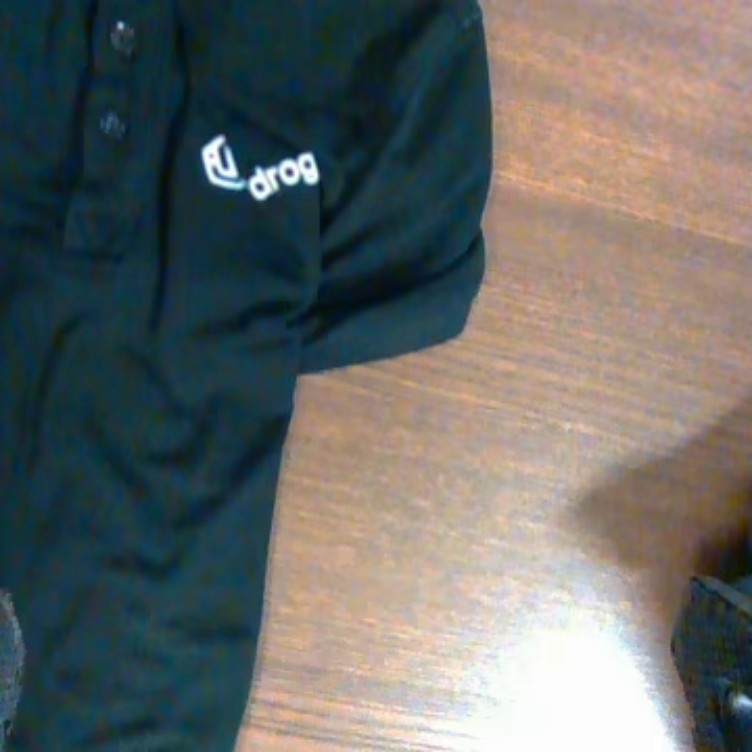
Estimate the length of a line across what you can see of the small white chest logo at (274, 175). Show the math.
Actual span ≈ 4.8 cm
Edges: (203, 161), (316, 183)
Span in pixels = sqrt((316 - 203)^2 + (183 - 161)^2) = 115 px
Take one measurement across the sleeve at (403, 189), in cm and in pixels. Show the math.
Actual span ≈ 6.9 cm
Edges: (323, 177), (482, 201)
Span in pixels = sqrt((482 - 323)^2 + (201 - 177)^2) = 161 px
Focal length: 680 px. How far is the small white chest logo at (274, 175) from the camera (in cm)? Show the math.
Depth = focal length * actual span / span in pixels = 680 * 4.8 / 115 = 28.4 cm
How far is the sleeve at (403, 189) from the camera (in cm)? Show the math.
Depth = focal length * actual span / span in pixels = 680 * 6.9 / 161 = 29.1 cm
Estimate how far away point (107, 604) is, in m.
0.296
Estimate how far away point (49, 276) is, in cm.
28.0
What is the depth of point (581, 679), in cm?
32.0
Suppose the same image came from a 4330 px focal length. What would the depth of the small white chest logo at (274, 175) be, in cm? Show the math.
Depth = focal length * actual span / span in pixels = 4330 * 4.8 / 115 = 180.7 cm
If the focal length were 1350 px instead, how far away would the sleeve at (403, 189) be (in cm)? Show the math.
Depth = focal length * actual span / span in pixels = 1350 * 6.9 / 161 = 57.9 cm
